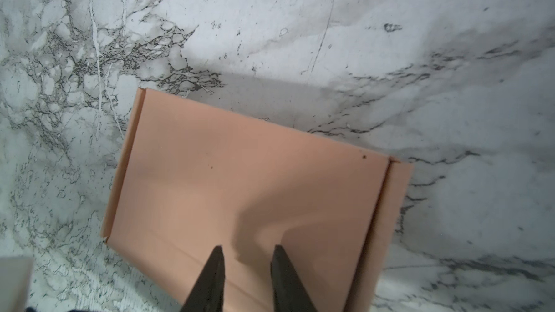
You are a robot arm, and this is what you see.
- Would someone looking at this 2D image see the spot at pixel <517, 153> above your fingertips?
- yes
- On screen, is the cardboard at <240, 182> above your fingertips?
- yes
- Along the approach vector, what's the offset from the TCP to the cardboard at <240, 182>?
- approximately 3.1 cm
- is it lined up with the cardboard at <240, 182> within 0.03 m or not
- yes
